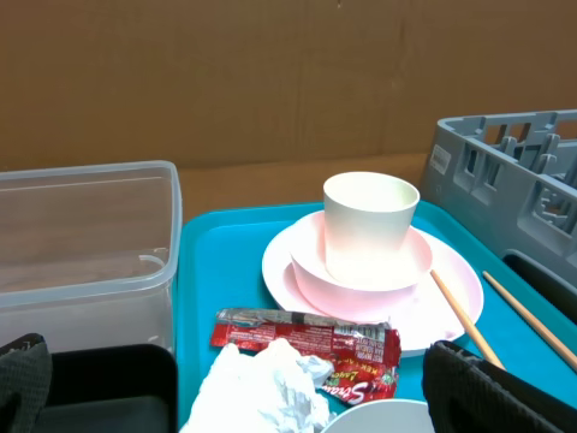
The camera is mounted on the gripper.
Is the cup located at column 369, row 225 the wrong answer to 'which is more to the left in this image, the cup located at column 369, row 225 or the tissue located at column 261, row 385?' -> yes
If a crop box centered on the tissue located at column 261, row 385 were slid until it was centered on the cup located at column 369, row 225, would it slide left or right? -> right
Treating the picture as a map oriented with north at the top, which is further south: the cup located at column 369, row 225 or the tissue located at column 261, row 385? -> the tissue
